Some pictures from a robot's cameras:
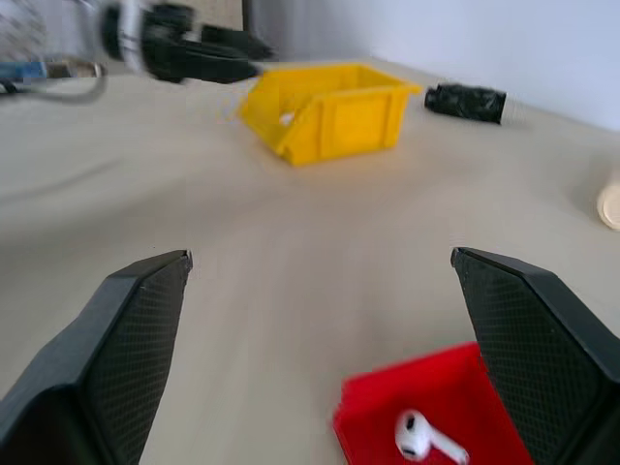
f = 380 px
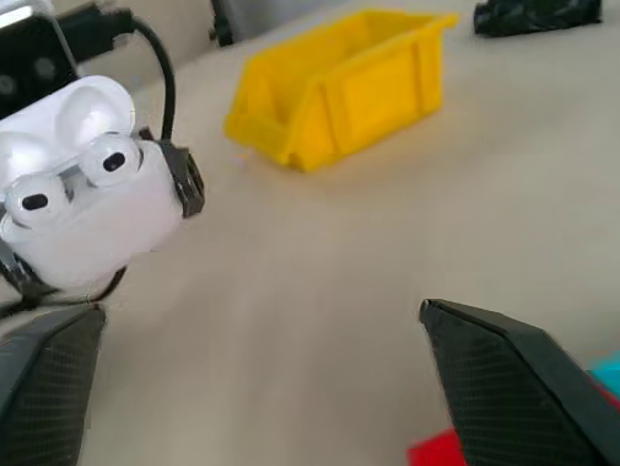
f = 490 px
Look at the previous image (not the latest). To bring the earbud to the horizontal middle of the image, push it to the left.
